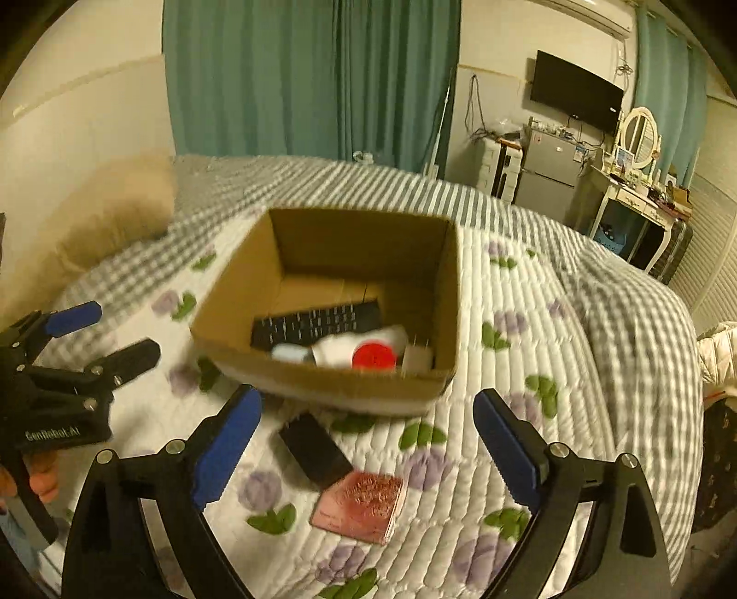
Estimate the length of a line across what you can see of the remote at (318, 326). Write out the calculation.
Actual size ≈ 15.4 cm
Edge pixels: (250, 338), (380, 316)
Size in pixels = √((380 - 250)² + (338 - 316)²) = 132 px
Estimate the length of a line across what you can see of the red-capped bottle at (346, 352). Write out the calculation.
Actual size ≈ 9.6 cm
Edge pixels: (313, 358), (407, 344)
Size in pixels = √((407 - 313)² + (358 - 344)²) = 95 px
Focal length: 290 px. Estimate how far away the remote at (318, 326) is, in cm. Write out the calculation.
Distance from the camera = focal length × actual size / size in pixels = 290 × 15.4 / 132 = 33.8 cm
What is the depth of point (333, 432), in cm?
26.5
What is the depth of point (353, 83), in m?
1.747
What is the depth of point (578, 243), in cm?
47.0
